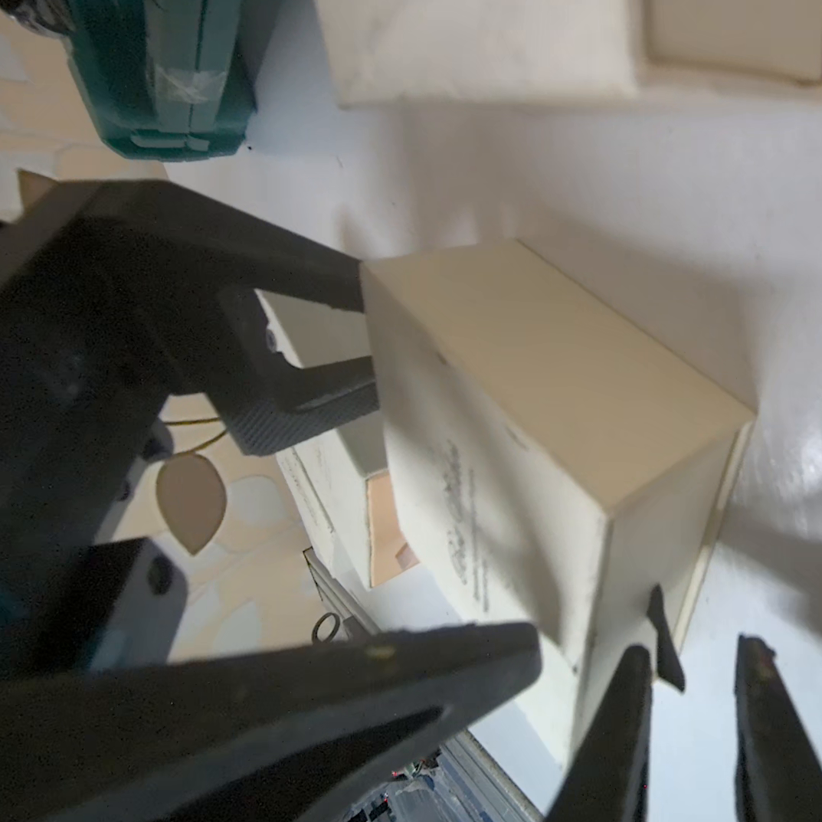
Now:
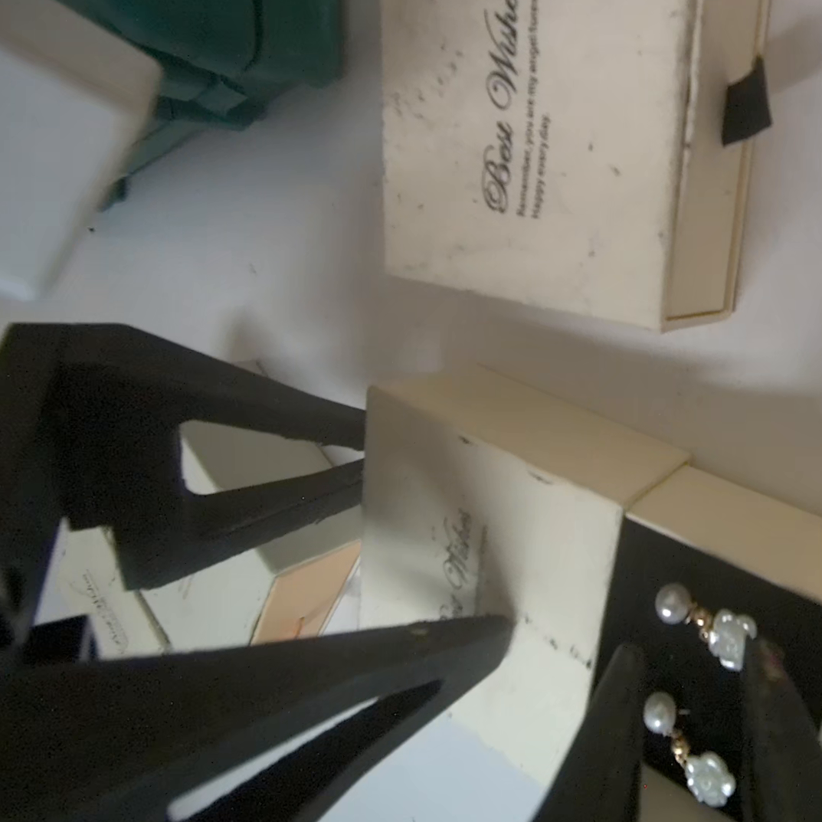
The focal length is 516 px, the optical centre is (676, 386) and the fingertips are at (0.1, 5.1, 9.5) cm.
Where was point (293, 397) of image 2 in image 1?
[332, 262]
